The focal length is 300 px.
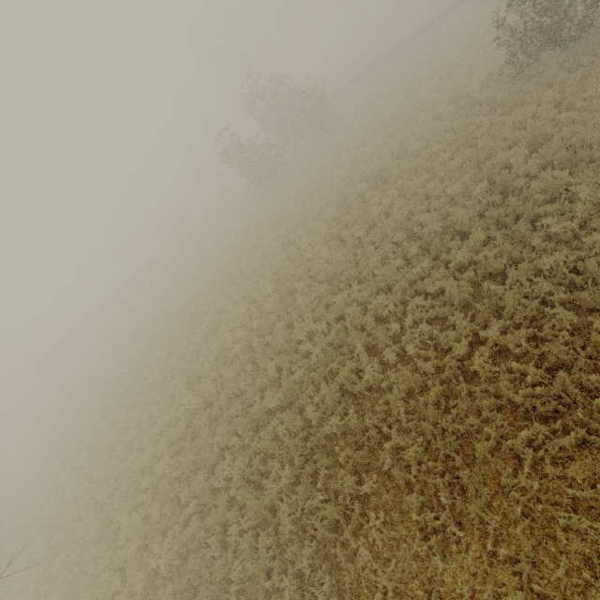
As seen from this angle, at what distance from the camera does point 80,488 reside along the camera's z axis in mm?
13672

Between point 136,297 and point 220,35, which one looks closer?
point 136,297

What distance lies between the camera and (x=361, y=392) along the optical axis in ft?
27.2

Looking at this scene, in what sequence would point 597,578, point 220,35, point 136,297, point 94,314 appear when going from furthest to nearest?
1. point 220,35
2. point 94,314
3. point 136,297
4. point 597,578

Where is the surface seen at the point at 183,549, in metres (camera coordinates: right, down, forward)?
(-3.21, 6.88, 8.26)

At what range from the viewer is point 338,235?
14258mm

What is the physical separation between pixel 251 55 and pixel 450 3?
3450cm

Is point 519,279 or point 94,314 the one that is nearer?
point 519,279

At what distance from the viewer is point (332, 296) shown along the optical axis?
11633mm

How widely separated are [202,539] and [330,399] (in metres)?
5.20

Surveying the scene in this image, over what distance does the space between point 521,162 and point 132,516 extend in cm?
1801

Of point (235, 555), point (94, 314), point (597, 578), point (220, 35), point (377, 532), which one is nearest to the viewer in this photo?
point (597, 578)

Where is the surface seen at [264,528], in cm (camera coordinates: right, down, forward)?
(-90, 583, 766)

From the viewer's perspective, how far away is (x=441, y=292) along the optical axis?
29.7ft

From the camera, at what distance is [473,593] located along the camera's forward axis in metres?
4.90

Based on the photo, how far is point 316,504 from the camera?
6742mm

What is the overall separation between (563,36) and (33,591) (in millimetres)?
27266

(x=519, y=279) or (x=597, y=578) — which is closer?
(x=597, y=578)

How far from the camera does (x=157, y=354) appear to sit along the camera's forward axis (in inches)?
694

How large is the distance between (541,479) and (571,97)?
12315 mm
